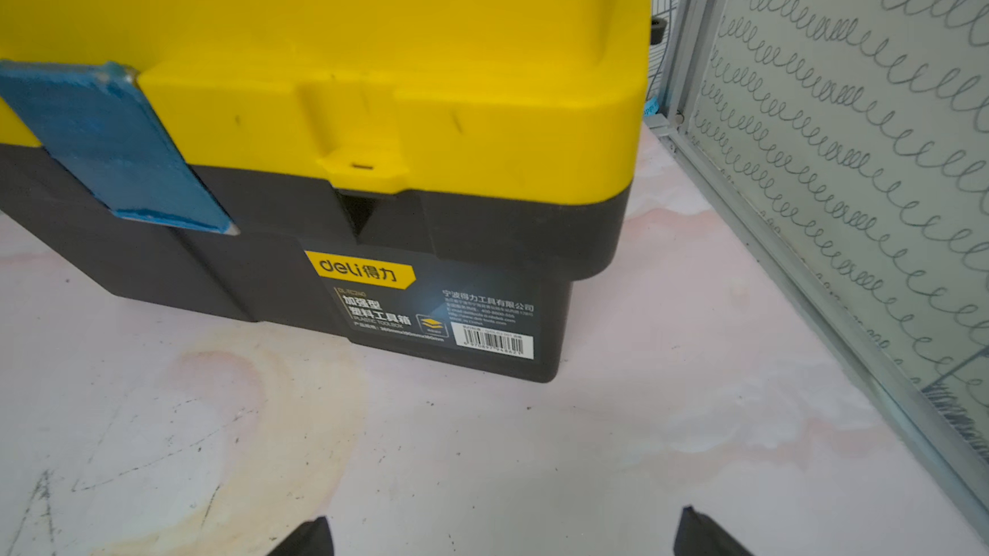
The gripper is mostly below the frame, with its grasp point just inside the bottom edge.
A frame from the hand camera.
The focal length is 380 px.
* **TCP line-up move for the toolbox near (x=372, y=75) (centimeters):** left by 3.5 and up by 9.7
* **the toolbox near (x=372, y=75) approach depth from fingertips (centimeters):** 5.7
